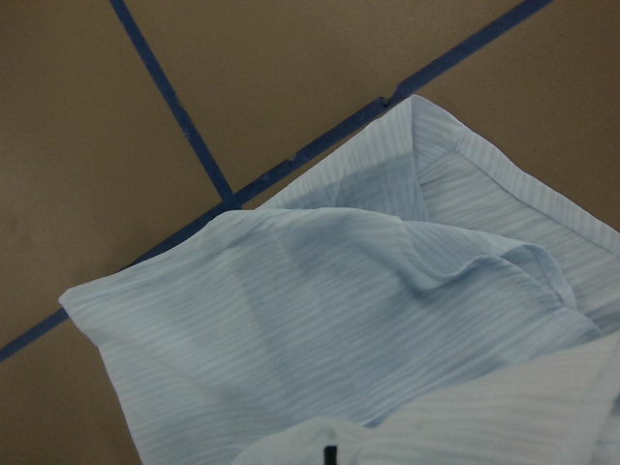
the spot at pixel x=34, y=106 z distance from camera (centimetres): 35.7
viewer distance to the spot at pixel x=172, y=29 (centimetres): 32.5
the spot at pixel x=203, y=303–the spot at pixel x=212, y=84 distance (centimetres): 15.5
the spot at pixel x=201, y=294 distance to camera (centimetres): 31.7
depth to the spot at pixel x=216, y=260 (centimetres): 31.3
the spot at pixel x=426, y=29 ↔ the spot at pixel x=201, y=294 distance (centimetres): 23.0
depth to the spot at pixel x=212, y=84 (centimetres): 31.6
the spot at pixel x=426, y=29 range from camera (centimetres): 27.8
